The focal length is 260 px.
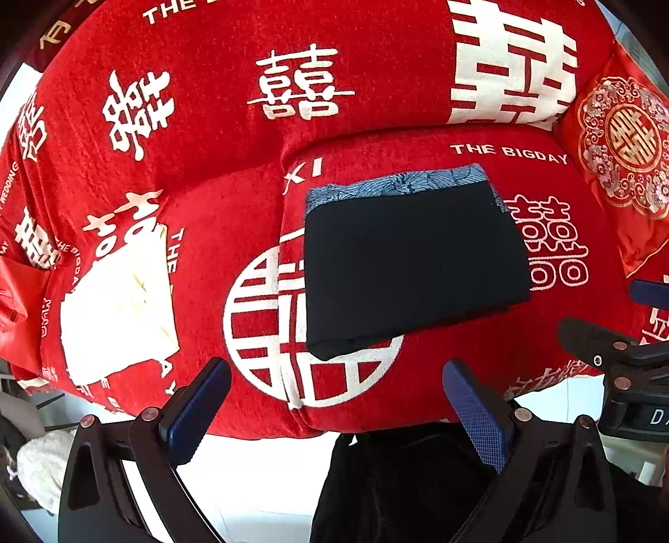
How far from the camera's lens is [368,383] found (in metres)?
0.336

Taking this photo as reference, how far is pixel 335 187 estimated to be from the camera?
0.326 m

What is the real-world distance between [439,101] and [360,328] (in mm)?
418

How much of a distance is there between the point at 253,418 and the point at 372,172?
18.34 inches

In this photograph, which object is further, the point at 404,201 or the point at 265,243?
the point at 265,243

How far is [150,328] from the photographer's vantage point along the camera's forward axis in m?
0.401

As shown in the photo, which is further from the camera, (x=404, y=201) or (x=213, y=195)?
(x=213, y=195)

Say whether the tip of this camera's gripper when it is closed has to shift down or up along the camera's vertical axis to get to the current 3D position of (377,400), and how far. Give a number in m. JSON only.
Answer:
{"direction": "down", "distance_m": 0.130}

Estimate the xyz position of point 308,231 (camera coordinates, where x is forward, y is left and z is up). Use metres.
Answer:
(0.320, 0.034, 0.066)

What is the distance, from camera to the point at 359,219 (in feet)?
0.994

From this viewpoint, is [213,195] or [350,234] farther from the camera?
[213,195]

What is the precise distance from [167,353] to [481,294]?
503mm

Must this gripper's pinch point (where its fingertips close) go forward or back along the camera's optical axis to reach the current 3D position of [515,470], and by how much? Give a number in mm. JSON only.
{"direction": "back", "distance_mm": 88}

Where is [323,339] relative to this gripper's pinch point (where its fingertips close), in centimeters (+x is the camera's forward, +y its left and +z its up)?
(15.9, 1.4, -2.9)

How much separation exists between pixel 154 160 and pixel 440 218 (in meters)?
0.561

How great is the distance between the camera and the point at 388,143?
0.443m

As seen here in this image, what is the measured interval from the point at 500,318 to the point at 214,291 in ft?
1.502

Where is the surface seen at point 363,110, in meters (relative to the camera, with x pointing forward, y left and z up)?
(0.374, -0.049, 0.302)

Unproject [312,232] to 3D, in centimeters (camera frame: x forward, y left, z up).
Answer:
(31.5, 2.9, 6.3)

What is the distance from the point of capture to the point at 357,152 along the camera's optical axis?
0.451 metres

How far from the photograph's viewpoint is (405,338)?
1.088ft

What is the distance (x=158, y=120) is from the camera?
1.114 ft

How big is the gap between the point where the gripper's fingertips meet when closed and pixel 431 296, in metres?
0.175

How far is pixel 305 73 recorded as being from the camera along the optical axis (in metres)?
0.328

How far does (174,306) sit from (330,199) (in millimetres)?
344
